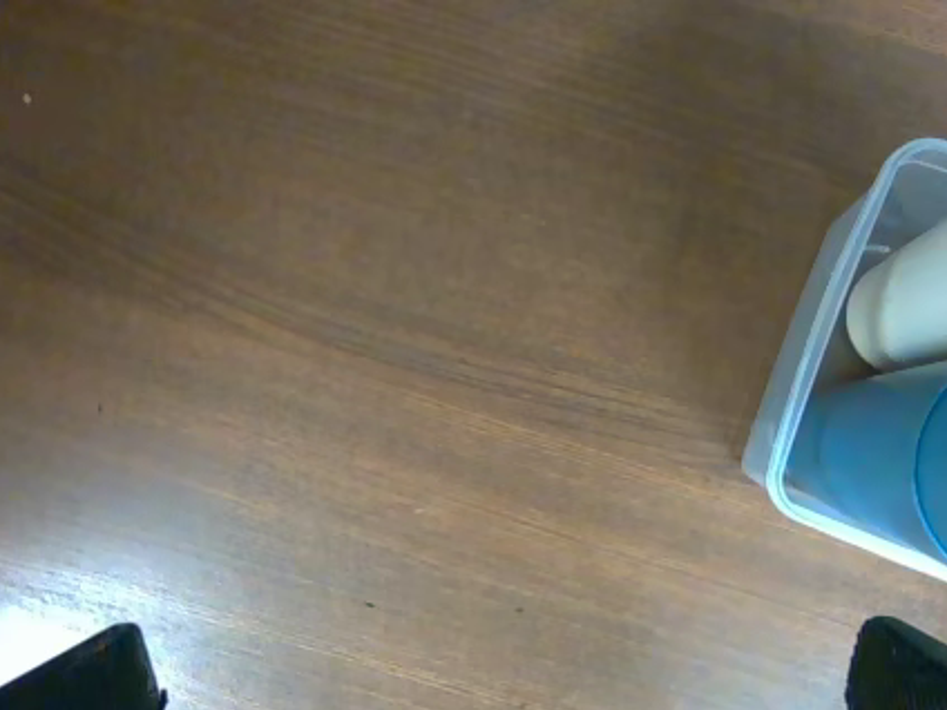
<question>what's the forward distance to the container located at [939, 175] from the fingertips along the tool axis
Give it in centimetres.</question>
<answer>roughly 27.0 cm</answer>
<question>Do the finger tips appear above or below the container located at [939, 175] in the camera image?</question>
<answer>below</answer>
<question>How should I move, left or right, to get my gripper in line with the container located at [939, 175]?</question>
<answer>right</answer>
